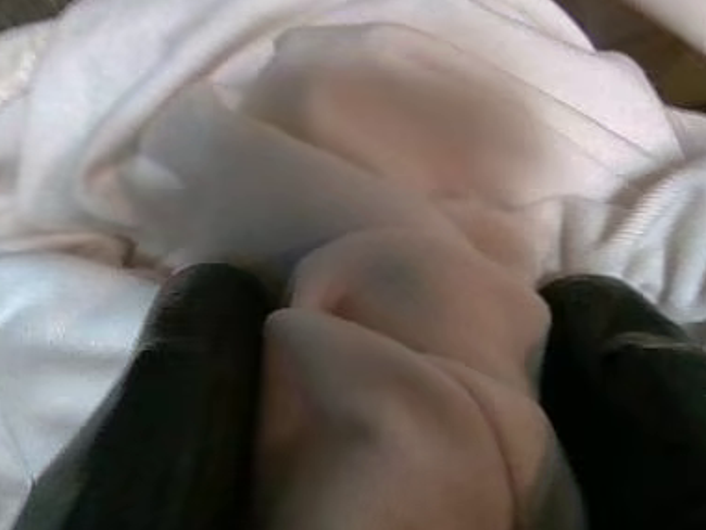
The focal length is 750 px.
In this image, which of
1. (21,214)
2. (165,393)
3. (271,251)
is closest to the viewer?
(165,393)

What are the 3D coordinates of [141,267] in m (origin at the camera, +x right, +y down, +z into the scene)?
(-0.032, 0.000, 0.115)

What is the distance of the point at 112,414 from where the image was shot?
6.5cm

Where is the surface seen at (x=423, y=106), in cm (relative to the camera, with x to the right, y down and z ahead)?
(0.9, -2.1, 10.1)

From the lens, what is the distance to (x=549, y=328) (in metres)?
0.08

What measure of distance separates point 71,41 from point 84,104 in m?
0.01

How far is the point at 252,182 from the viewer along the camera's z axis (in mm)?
96

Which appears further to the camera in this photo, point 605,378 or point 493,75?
point 493,75

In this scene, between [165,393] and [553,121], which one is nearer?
[165,393]

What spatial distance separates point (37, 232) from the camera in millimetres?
134

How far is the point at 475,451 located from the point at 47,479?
0.04 meters

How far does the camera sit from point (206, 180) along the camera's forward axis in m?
0.10

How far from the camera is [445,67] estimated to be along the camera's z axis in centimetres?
10.5

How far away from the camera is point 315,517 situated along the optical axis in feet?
0.20

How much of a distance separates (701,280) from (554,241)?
0.02 metres

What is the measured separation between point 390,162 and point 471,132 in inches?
0.53

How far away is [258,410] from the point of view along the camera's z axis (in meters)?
0.07

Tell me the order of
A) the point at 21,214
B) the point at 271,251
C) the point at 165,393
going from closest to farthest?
the point at 165,393 → the point at 271,251 → the point at 21,214

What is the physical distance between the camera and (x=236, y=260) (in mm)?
98

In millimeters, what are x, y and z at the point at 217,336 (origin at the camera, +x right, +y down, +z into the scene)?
(-13, 7, 72)

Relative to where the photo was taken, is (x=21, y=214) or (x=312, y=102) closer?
(x=312, y=102)
